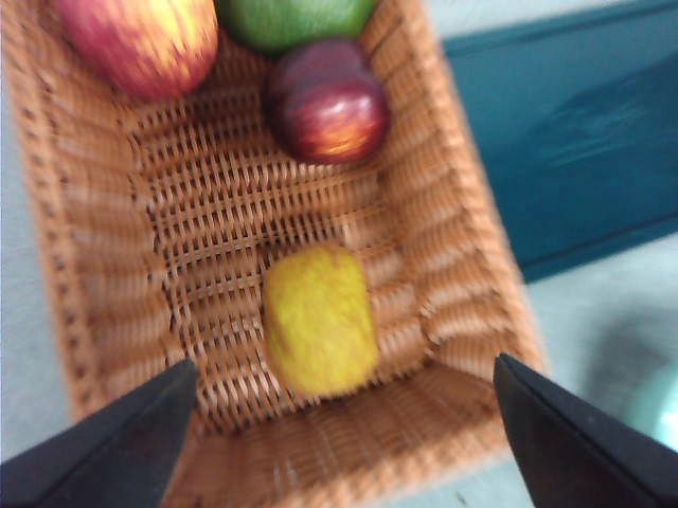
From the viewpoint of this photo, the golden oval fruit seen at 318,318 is 210 mm away.
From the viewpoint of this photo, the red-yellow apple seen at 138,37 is 213 mm away.
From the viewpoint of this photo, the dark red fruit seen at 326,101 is 226 mm away.
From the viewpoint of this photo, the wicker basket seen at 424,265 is 260 mm away.
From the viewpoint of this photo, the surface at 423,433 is 214 mm away.
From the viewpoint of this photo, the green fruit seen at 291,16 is 242 mm away.
